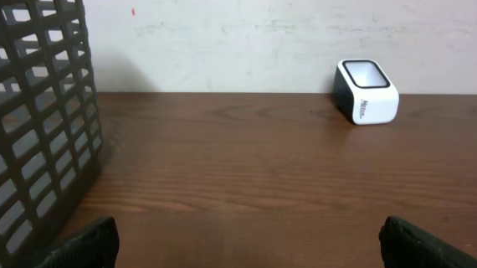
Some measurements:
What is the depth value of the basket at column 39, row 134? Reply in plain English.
The image puts the basket at column 39, row 134 at a depth of 9.1in.
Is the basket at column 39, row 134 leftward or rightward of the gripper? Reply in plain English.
Measured against the claw, the basket at column 39, row 134 lies left.
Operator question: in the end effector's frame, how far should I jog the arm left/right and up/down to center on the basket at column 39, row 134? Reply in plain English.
The sideways and vertical offset from the gripper's axis to the basket at column 39, row 134 is 7.0in left and 1.1in down.
